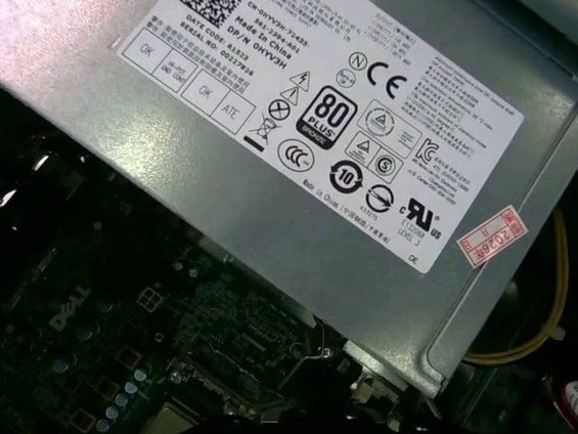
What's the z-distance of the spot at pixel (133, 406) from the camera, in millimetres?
207 mm
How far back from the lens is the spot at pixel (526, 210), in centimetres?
8.7 cm
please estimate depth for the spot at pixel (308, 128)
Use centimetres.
8.4 cm
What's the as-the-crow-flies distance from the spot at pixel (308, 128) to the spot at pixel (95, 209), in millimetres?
171 mm
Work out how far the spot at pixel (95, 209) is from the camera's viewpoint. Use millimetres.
217 mm
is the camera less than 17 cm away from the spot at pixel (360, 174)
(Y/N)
Y
